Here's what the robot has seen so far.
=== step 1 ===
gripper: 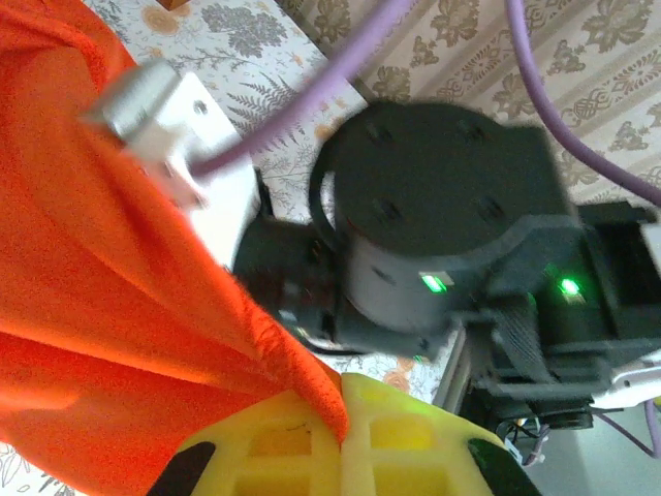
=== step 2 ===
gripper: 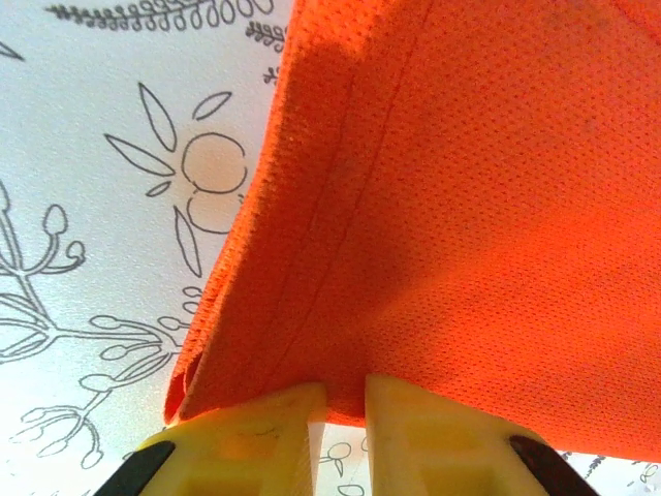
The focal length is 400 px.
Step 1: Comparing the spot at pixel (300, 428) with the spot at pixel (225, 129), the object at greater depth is the spot at pixel (225, 129).
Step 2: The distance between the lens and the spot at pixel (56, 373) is 7 cm.
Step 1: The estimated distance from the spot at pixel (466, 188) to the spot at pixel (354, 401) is 6 cm.
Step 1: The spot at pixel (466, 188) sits 11 cm from the camera.
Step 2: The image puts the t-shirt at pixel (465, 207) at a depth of 8 cm.
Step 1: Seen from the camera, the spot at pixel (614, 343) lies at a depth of 15 cm.
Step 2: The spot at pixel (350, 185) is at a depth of 7 cm.
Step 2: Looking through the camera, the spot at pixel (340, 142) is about 7 cm away.
